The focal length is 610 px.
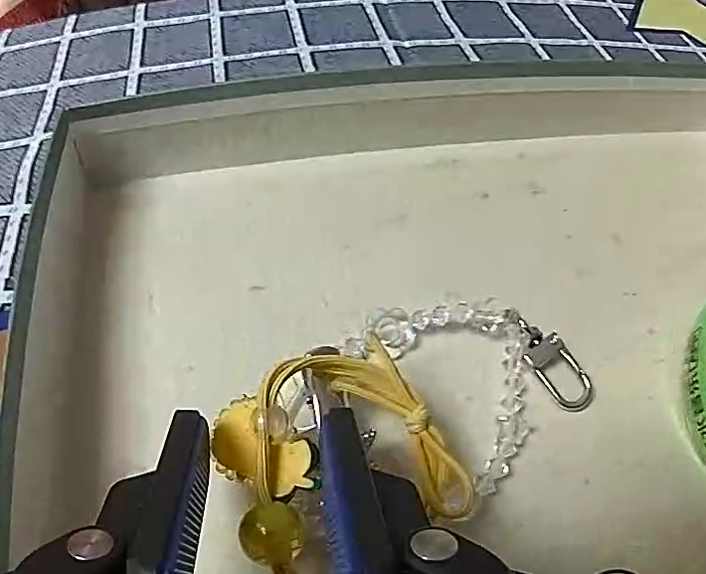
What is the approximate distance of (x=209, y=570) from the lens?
0.414 feet

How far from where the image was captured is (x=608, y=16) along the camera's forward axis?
317 millimetres

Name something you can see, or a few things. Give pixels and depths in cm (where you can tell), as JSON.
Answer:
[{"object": "clear bead chain", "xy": [508, 377]}, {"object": "yellow cord bracelet", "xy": [260, 467]}, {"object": "pale yellow star sticker", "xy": [687, 24], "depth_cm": 32.6}, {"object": "cream-lined tray", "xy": [359, 208], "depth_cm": 20.1}]

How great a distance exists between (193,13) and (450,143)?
15.9 cm

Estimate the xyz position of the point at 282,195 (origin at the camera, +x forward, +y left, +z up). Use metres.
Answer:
(0.203, 0.023, 0.031)

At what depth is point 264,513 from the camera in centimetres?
12.0

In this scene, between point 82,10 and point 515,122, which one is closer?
point 515,122

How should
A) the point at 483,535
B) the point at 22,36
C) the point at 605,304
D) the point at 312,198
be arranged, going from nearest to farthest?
the point at 483,535
the point at 605,304
the point at 312,198
the point at 22,36

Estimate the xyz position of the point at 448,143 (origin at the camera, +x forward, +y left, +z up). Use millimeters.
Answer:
(223, -37, 53)

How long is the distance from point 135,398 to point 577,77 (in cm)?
19.1

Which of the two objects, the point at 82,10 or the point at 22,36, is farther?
the point at 82,10

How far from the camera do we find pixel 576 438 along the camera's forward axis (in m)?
0.152

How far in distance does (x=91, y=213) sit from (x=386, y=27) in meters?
0.176

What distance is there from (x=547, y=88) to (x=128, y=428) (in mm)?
185

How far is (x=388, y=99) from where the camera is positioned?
0.206 meters

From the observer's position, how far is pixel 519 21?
0.983 feet

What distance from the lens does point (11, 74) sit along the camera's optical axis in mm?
253

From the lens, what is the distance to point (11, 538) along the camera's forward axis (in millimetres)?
100
